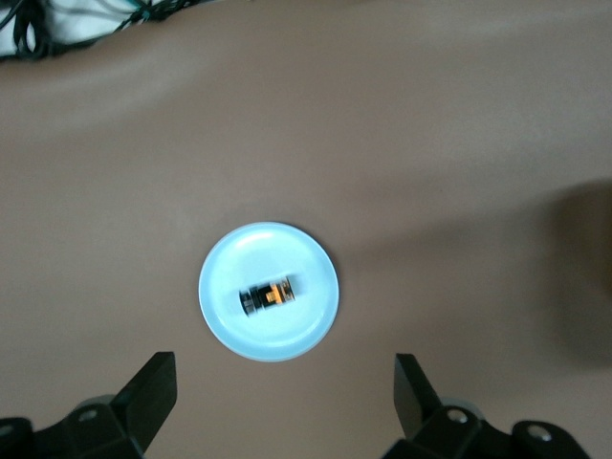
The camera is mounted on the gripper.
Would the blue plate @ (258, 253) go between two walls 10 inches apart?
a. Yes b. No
a
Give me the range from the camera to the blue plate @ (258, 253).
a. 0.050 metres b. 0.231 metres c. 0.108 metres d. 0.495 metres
d
